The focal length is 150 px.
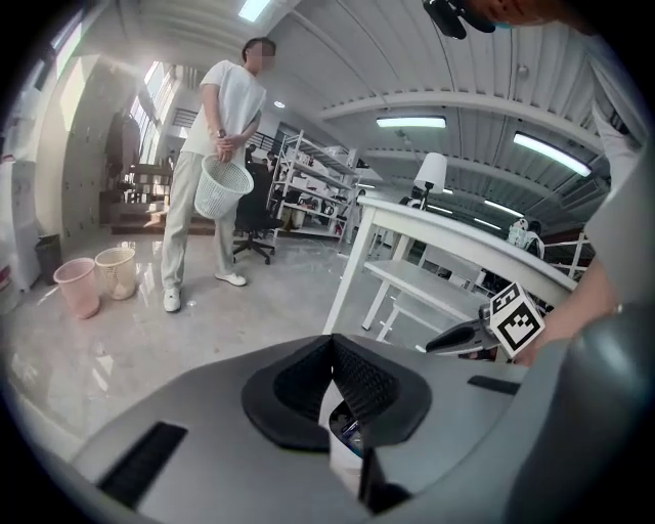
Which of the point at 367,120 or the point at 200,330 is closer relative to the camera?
the point at 200,330

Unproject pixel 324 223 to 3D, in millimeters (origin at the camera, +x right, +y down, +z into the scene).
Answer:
(-136, -1090, 4564)

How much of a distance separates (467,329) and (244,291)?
125.9 cm

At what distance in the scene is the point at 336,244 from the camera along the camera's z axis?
12.683ft

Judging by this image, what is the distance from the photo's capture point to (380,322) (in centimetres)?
119.4

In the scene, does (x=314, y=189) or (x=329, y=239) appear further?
(x=329, y=239)

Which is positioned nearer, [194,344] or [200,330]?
[194,344]

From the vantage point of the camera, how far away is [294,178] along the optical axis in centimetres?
296.6

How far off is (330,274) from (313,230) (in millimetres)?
1926

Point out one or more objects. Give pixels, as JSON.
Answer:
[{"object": "white mesh basket", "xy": [223, 188]}, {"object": "pink bin", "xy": [77, 286]}, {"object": "beige bin", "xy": [117, 272]}, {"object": "person", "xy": [188, 186]}]

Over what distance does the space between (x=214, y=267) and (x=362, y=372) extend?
62.56 inches

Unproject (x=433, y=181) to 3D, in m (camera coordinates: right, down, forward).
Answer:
(0.495, -0.373, 0.610)

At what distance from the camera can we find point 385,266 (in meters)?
0.575

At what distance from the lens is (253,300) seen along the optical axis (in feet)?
3.368

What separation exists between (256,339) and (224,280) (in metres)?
0.646

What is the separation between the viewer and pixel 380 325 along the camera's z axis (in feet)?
3.770

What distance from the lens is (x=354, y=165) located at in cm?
399.5

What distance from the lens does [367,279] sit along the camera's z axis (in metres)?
2.063
